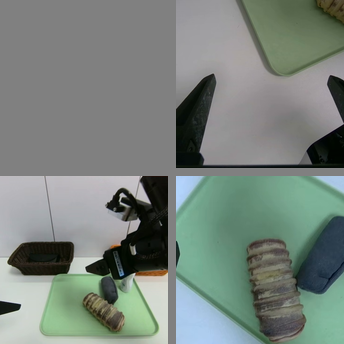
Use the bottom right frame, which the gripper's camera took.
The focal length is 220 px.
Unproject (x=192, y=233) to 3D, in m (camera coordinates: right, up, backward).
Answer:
(-0.116, 0.046, -0.366)

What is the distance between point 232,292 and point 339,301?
0.164m

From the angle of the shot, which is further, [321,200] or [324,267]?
[321,200]

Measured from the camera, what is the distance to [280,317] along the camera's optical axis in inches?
11.75

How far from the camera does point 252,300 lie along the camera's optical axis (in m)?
0.343

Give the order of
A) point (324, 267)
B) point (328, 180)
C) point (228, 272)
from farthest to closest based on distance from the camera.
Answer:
point (328, 180), point (228, 272), point (324, 267)

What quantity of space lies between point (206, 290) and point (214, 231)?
99 mm

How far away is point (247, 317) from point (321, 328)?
112mm

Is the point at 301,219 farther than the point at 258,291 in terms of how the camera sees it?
Yes

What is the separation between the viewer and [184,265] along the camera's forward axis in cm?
35.6

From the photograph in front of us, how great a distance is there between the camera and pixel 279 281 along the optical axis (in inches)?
12.00

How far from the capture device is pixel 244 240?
36.2cm

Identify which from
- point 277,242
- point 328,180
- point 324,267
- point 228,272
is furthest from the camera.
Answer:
point 328,180

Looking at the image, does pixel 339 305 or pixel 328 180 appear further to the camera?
pixel 328 180

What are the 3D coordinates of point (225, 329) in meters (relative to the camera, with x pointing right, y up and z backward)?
(-0.054, -0.109, -0.338)

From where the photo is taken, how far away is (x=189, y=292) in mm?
350

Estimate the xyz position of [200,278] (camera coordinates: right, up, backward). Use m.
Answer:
(-0.097, -0.031, -0.351)

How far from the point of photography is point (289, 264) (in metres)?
0.323

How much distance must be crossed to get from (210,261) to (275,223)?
12.5 centimetres

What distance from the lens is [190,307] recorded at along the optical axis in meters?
0.345

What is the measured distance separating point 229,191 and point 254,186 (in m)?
0.044

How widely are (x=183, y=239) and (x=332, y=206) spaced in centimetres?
25.6

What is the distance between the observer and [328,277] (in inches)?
11.85
